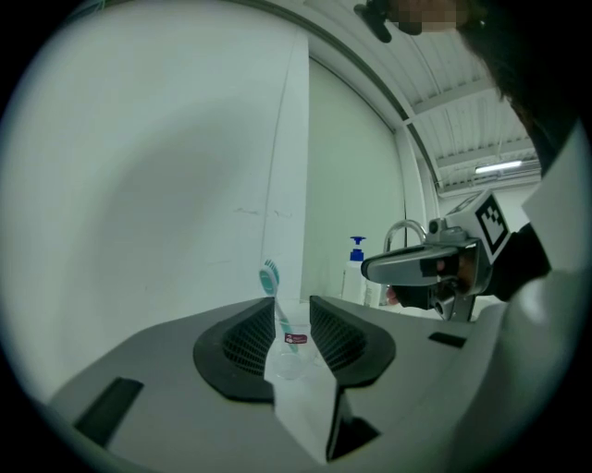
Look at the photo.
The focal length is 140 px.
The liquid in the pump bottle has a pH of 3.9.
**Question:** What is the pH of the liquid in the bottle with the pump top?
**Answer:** pH 3.9

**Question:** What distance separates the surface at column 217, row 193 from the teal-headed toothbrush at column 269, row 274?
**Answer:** Approximately 17.8 centimetres

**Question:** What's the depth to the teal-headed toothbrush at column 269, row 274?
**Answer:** Approximately 26.2 centimetres

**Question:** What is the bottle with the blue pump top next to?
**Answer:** The curved metal faucet

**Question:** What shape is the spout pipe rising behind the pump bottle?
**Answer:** It is curved like an upside-down U.

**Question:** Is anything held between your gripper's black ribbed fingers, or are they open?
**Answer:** The fingers are open and don't appear to be holding anything.

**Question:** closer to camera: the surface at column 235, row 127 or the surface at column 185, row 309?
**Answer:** The surface at column 185, row 309

